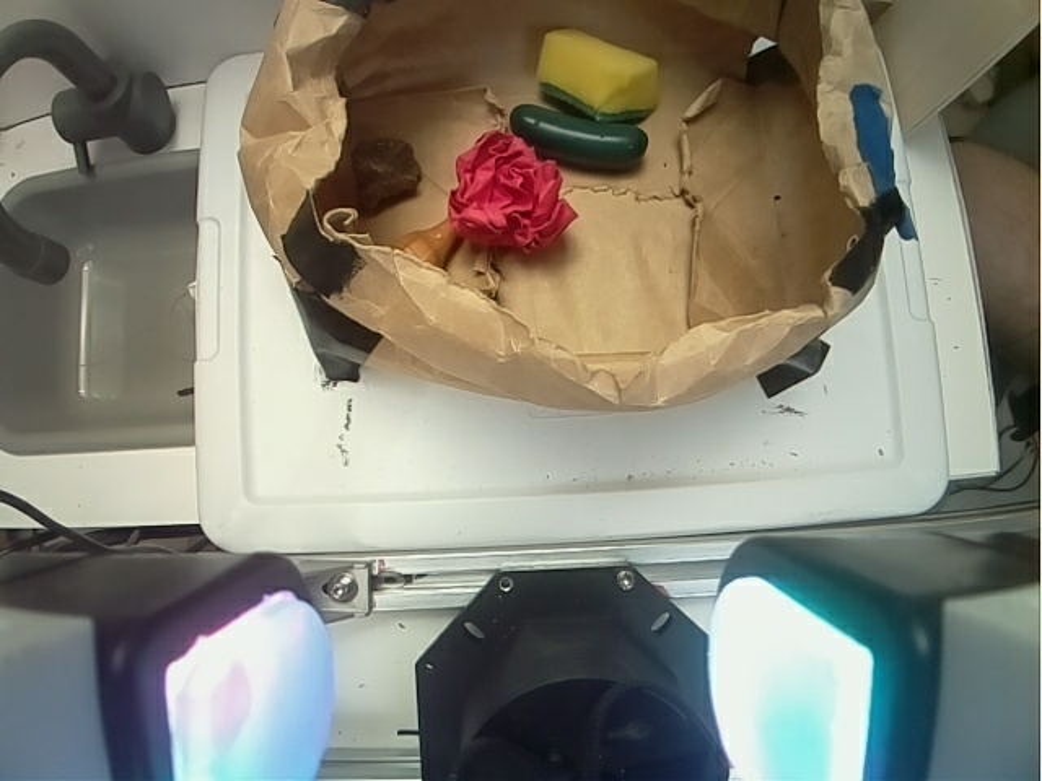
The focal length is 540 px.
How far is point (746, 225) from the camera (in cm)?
28.9
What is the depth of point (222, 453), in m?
0.294
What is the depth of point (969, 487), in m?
0.283
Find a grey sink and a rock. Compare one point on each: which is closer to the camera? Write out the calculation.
Grey sink: pixel (90, 318), depth ≈ 38.8 cm
Rock: pixel (386, 171), depth ≈ 27.6 cm
Depths: 27.6 < 38.8
Closer to the camera: rock
